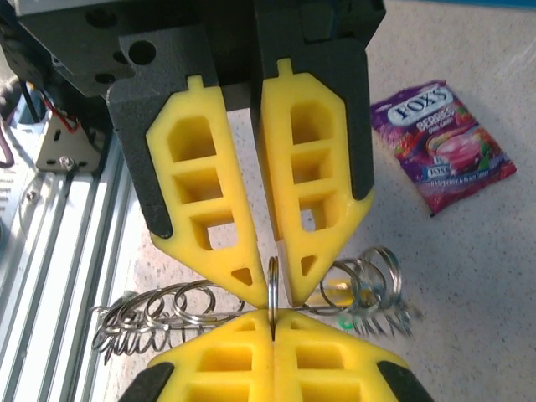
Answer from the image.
1. Camera distance of the sweet packet?
38.5 centimeters
2. If you measured the sweet packet with a tape, what would you get along its longest side?
15.9 centimeters
